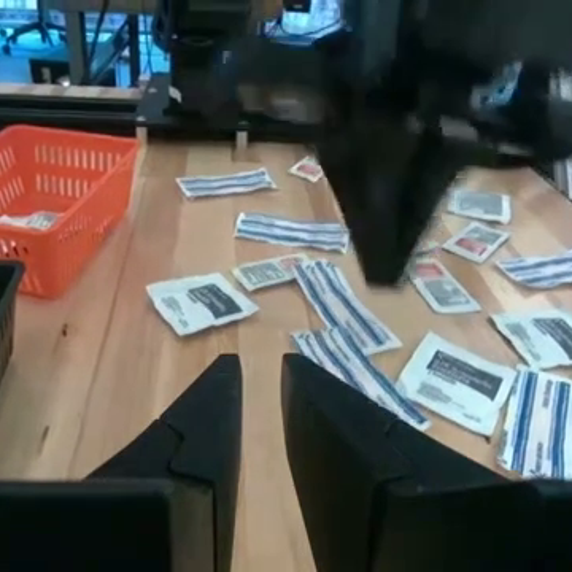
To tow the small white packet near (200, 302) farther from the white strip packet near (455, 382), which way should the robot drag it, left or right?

Left.

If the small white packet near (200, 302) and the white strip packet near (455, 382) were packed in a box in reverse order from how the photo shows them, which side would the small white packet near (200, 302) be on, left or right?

Right.

